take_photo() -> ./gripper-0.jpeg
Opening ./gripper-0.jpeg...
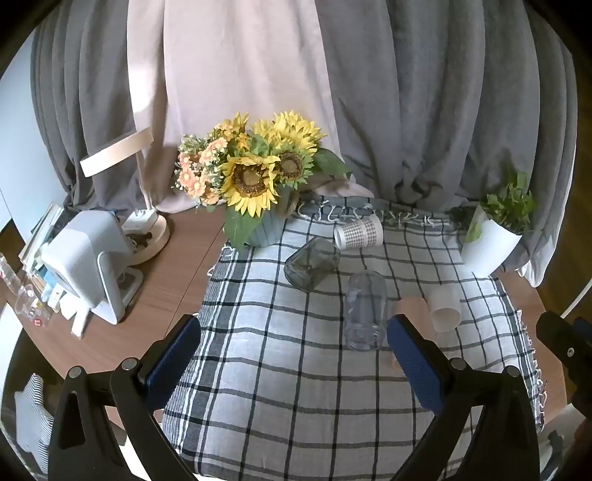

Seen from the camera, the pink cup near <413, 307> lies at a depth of 32 cm.
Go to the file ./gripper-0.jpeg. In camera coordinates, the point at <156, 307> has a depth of 38 cm.
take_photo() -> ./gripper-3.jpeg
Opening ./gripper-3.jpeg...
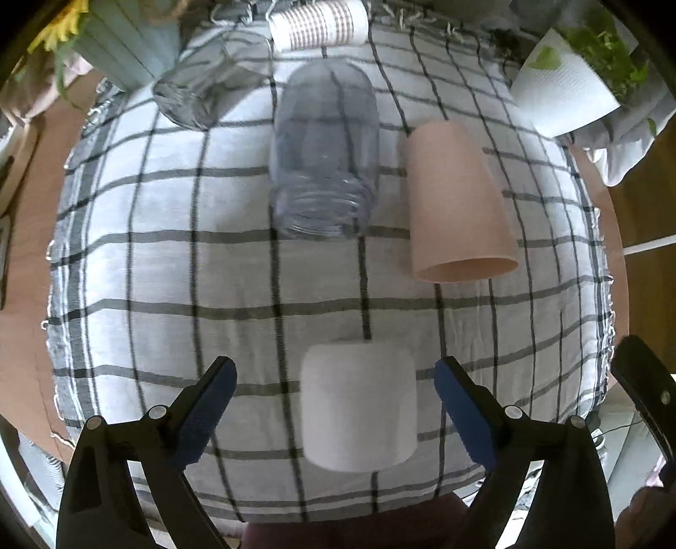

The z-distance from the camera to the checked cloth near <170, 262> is 16 cm.
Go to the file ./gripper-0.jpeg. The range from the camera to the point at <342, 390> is 28 cm.
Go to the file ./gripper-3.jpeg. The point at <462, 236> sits 12 cm from the camera.
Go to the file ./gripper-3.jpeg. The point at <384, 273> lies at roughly 18 cm from the camera.
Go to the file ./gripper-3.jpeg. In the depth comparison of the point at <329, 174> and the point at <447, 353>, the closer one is the point at <329, 174>.
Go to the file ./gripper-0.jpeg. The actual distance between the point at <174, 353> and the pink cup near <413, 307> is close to 34 cm.
